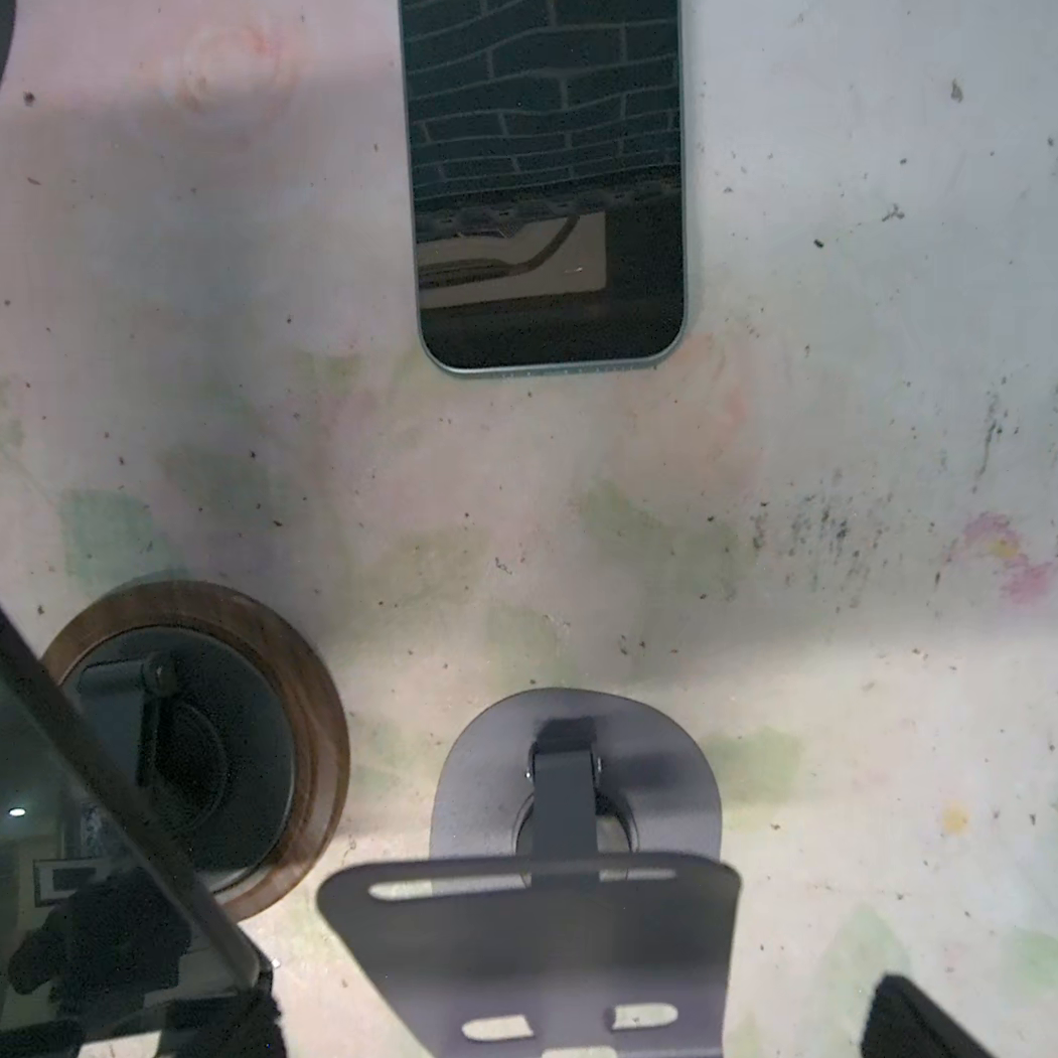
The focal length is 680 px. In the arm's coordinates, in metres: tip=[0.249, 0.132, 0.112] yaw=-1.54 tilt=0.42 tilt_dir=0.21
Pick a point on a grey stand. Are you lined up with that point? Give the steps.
Grey stand: pixel (571, 942)
Going straight down, the gripper lands at: (561, 984)
Offset right in the picture ≈ 0.002 m
Offset up in the picture ≈ 0.009 m
Picture right, in the arm's axes = (cos(yaw), sin(yaw)) = (cos(-1.54), sin(-1.54)) = (0.031, -1.000)
Picture up, in the arm's axes = (-sin(yaw), cos(yaw)) = (1.000, 0.031)
Move = offset right × picture right + offset up × picture up = 0.002 × (0.031, -1.000) + 0.009 × (1.000, 0.031) = (0.009, -0.002) m
Target = tip + move = (0.249, 0.132) + (0.009, -0.002) = (0.258, 0.130) m
Length of the move = √(0.009² + (-0.002)²) = 0.009 m
Lined up (within 0.02 m)? 0.009 < 0.02, so yes
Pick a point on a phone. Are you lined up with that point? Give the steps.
Phone: pixel (544, 83)
Going straight down, the gripper lands at: (561, 984)
Offset right in the picture ≈ -0.010 m
Offset up in the picture ≈ 0.176 m
Picture right, in the arm's axes = (cos(yaw), sin(yaw)) = (cos(-1.54), sin(-1.54)) = (0.031, -1.000)
Picture up, in the arm's axes = (-sin(yaw), cos(yaw)) = (1.000, 0.031)
Move = offset right × picture right + offset up × picture up = -0.010 × (0.031, -1.000) + 0.176 × (1.000, 0.031) = (0.176, 0.015) m
Target = tip + move = (0.249, 0.132) + (0.176, 0.015) = (0.425, 0.147) m
Length of the move = √(0.176² + 0.015²) = 0.177 m
Lined up (within 0.02 m)? 0.177 ≥ 0.02, so no
